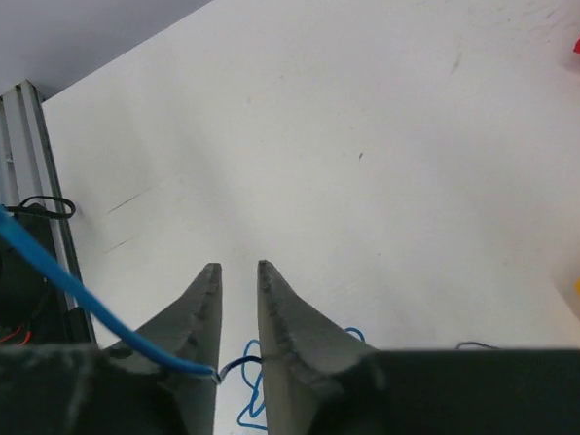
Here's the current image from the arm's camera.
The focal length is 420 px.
pixel column 277, row 252 z-depth	34.0 cm
sensor-to-pixel column 455, row 116 distance	36.4 cm
pixel column 561, row 258 depth (from camera)	30.0 cm
estimated depth of pixel column 248, row 64	43.9 cm
depth at pixel column 343, row 170	36.1 cm
